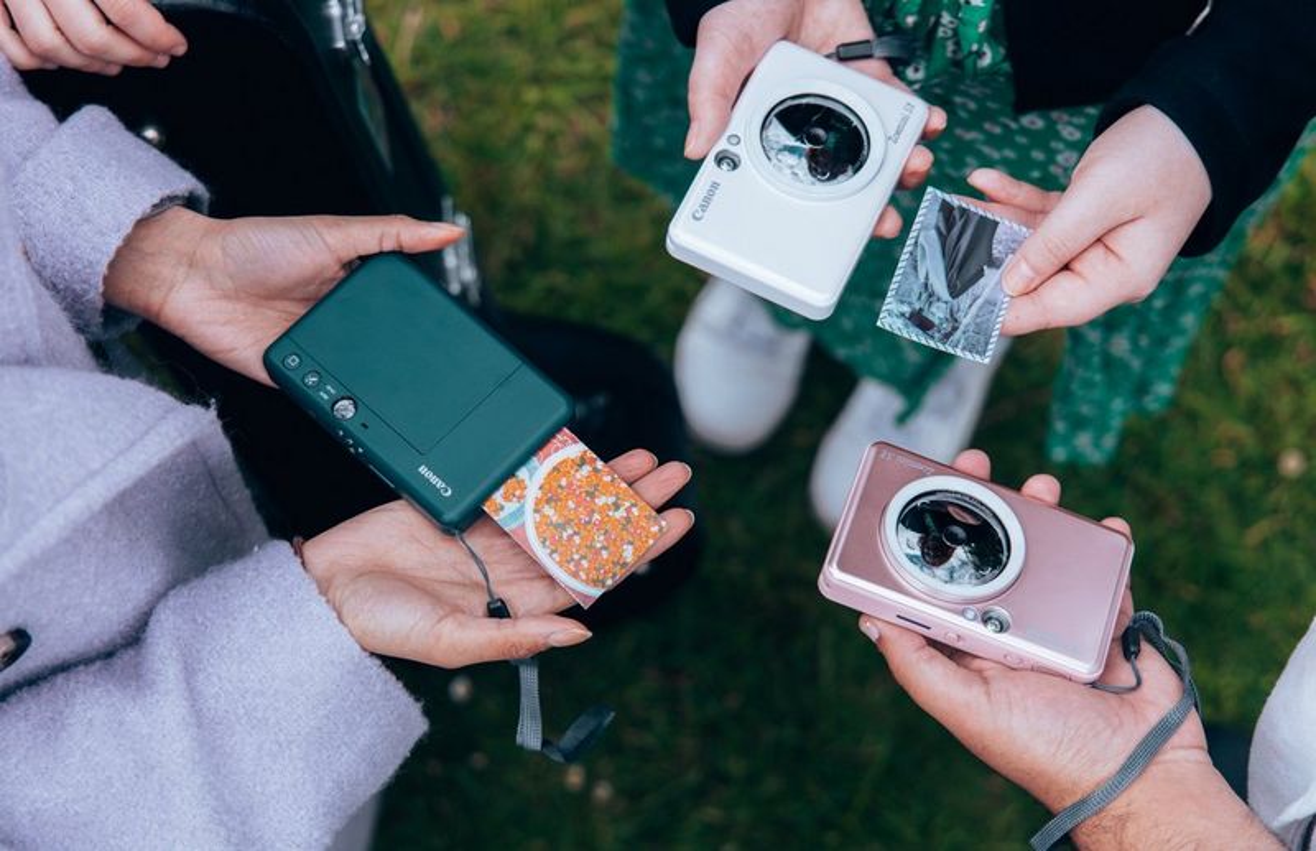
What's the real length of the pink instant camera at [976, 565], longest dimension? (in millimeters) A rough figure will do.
131

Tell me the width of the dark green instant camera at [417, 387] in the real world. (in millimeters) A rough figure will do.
83

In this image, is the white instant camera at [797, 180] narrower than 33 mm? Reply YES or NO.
NO

